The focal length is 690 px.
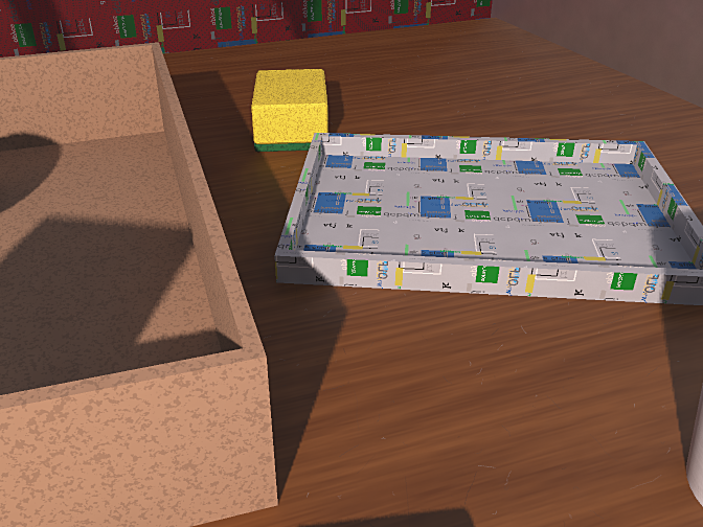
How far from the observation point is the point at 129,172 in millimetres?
508

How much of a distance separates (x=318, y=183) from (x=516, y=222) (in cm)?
14.0

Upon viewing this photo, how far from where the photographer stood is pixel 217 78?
2.296ft

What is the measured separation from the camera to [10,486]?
219 millimetres

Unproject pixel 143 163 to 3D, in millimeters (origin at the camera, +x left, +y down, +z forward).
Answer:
(159, -77, 520)

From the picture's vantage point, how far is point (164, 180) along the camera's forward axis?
0.496 metres

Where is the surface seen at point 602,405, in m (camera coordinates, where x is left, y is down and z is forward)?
(-0.111, 0.063, 0.314)

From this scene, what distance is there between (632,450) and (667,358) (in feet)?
0.225

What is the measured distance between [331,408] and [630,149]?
329 millimetres

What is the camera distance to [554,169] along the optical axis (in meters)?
0.511

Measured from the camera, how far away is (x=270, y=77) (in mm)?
581

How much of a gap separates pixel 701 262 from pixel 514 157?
0.547 feet

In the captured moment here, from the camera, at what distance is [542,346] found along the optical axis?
0.348 meters

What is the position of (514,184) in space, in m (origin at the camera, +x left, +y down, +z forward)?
(-0.114, -0.055, 0.491)

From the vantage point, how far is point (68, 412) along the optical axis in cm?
21.1

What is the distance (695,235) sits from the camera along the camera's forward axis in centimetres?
40.6

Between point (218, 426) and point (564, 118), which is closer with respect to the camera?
point (218, 426)

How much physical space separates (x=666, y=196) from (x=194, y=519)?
0.353 meters

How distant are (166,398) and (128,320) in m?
0.148
